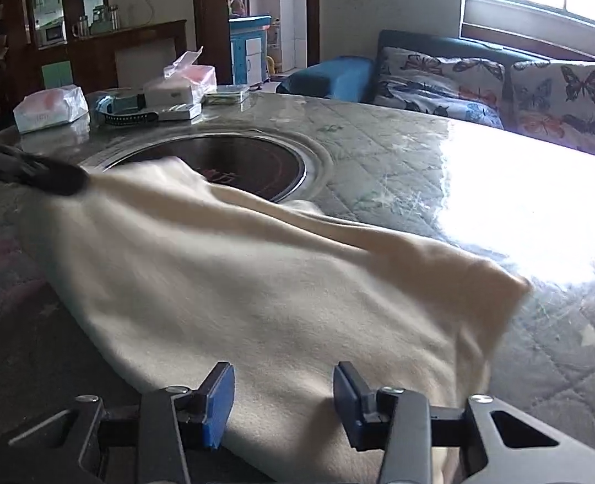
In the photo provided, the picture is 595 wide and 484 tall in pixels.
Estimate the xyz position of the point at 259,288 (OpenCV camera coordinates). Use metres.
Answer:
(-0.017, 0.022, 0.189)

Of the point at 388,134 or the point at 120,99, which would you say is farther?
the point at 120,99

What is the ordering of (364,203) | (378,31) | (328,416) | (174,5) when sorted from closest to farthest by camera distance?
(328,416) < (364,203) < (378,31) < (174,5)

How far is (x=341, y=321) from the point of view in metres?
0.177

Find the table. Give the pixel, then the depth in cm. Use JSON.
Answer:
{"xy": [558, 245], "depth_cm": 30.6}

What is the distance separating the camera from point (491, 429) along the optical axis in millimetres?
67

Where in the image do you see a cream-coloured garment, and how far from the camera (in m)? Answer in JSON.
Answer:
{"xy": [261, 278], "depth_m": 0.194}

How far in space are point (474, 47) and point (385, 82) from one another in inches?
20.52

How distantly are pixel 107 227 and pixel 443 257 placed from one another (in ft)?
0.612

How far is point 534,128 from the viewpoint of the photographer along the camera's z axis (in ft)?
5.399

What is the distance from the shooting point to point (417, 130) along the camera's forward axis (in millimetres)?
546

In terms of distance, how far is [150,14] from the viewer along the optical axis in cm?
247.0

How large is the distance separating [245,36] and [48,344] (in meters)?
3.476

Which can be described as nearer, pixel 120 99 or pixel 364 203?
pixel 364 203

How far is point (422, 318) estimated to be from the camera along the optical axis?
0.180 metres

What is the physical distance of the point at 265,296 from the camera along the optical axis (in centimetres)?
18.5

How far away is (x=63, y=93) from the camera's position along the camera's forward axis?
0.628 m

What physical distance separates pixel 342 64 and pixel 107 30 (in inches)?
71.64

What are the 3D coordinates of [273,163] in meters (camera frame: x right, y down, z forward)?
(-0.026, -0.085, 0.439)
